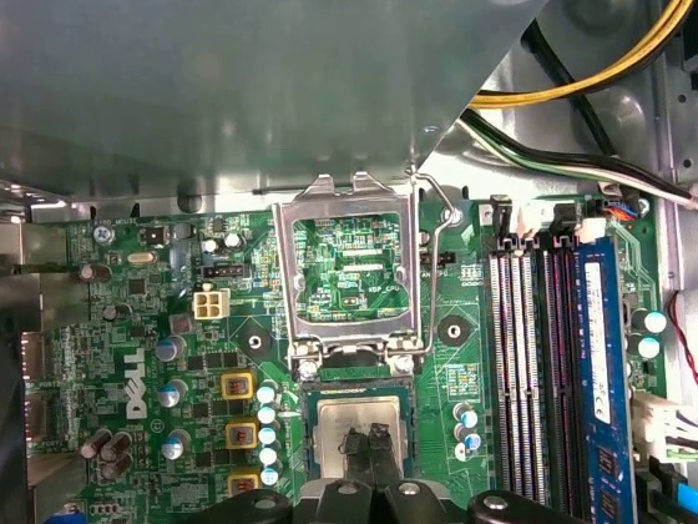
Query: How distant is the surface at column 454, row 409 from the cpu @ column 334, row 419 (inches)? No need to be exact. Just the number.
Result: 2
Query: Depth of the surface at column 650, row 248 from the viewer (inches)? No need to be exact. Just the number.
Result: 7
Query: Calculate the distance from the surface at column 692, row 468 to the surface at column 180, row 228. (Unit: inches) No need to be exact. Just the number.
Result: 9
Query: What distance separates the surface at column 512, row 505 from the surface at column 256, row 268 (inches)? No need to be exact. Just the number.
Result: 5
